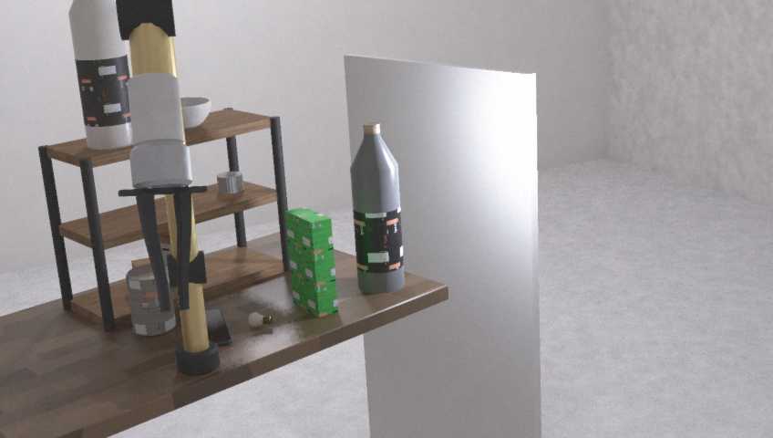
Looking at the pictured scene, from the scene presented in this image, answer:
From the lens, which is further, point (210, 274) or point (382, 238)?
point (210, 274)

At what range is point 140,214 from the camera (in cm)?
107.8

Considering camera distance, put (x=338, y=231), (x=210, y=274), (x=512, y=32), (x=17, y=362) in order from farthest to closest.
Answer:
(x=512, y=32), (x=338, y=231), (x=210, y=274), (x=17, y=362)

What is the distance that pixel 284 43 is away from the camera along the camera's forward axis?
4.942 meters

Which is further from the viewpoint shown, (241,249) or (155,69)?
(241,249)

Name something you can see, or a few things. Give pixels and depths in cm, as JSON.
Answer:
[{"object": "bulb", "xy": [259, 319], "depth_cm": 181.4}, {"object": "box", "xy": [312, 261], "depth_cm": 182.6}]

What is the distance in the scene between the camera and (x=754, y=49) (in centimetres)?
481.7

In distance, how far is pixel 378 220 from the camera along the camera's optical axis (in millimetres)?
1903

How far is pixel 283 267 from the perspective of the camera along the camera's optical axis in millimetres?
2089

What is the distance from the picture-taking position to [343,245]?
4712mm

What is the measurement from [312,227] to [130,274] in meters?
0.320

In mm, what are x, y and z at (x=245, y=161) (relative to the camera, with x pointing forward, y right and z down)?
(4997, -671, -271)

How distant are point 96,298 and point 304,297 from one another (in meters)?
0.401

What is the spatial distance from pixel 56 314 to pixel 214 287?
29.3 cm

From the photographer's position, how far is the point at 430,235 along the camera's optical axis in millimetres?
2321

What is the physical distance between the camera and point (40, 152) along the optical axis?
6.129ft

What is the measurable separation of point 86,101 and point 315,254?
474 millimetres

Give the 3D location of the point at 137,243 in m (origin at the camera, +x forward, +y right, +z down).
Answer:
(4.856, -1.154, 0.112)
